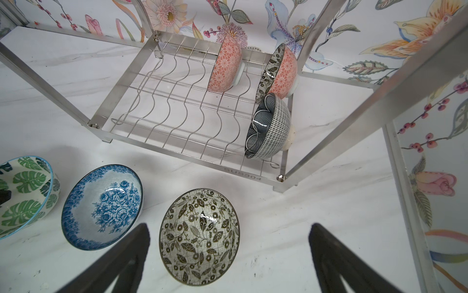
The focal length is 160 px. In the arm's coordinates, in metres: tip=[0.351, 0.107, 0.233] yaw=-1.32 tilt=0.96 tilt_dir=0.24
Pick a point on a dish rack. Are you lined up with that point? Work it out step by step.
Dish rack: at (243, 174)
Where the gripper would land if lowered straight down: (224, 232)
Gap right in the picture ≈ 0.031 m
Gap up in the picture ≈ 0.082 m
Picture right, in the arm's axes = (cos(yaw), sin(yaw)) = (cos(-1.32), sin(-1.32)) = (0.248, -0.969)
Picture up, in the arm's axes = (-sin(yaw), cos(yaw)) = (0.969, 0.248)
Move = gap right * picture right + gap up * picture up = 0.031 * (0.248, -0.969) + 0.082 * (0.969, 0.248) = (0.087, -0.010) m
Target = tip + move = (0.351, 0.107) + (0.087, -0.010) = (0.438, 0.097) m
Length of the move = sqrt(0.087^2 + (-0.010)^2) = 0.088 m
Lined up (within 0.02 m)? 0.088 >= 0.02, so no
